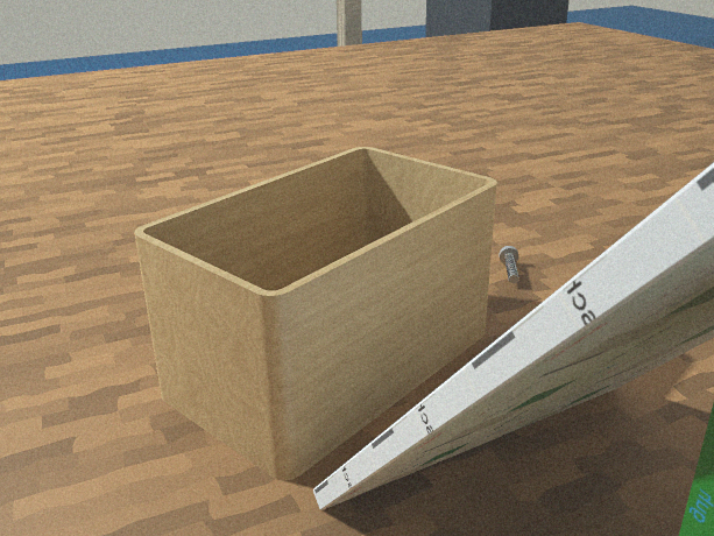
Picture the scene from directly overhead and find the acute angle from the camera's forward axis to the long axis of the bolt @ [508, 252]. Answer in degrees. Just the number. 6
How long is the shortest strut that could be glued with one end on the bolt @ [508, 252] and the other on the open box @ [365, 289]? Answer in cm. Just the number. 3.7
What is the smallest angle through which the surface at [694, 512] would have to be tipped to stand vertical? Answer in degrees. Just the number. 0
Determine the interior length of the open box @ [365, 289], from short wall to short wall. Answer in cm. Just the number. 11.5
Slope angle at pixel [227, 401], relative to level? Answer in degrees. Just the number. 90
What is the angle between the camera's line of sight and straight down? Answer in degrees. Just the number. 63
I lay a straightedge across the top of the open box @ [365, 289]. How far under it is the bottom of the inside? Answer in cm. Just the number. 6.5
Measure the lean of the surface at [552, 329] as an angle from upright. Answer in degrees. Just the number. 0
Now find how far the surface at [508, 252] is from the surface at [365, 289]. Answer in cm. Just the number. 14.9
